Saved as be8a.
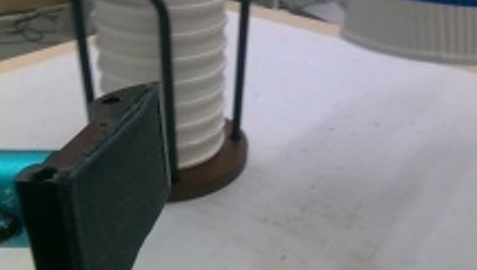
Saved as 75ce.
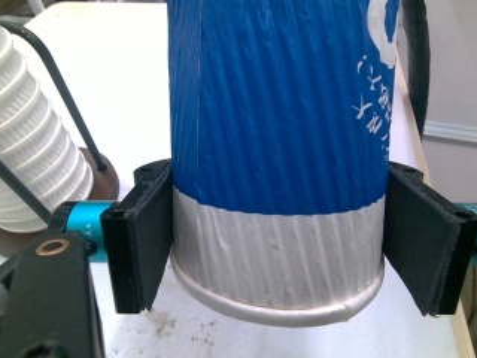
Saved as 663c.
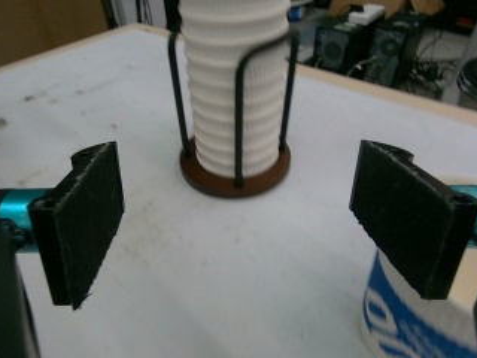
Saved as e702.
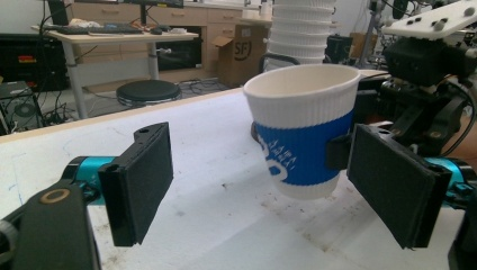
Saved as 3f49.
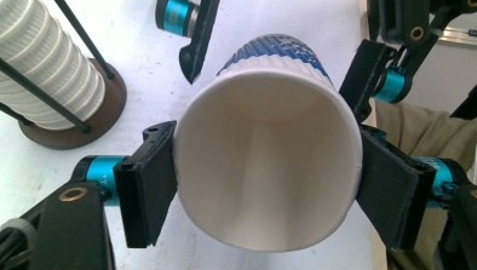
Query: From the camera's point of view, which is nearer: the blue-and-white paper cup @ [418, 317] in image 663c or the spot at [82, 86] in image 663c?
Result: The blue-and-white paper cup @ [418, 317] in image 663c
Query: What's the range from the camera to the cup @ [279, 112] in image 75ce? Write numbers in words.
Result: Seven centimetres
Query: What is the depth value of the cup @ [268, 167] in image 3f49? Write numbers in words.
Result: Thirteen centimetres
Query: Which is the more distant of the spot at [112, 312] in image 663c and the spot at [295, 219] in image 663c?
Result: The spot at [295, 219] in image 663c
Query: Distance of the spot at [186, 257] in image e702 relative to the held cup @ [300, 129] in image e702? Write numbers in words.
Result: Fourteen centimetres
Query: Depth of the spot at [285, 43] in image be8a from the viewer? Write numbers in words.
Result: Fifty-seven centimetres
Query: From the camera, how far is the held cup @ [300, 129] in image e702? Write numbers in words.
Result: Sixteen centimetres
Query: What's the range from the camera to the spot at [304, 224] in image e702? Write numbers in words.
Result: Twenty-three centimetres
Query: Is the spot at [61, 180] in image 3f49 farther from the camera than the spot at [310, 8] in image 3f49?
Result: No
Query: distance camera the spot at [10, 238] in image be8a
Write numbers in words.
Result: Seven centimetres
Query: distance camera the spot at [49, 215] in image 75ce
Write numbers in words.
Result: Twenty-two centimetres
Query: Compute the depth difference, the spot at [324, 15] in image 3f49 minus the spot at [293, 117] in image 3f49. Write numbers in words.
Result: Sixteen centimetres
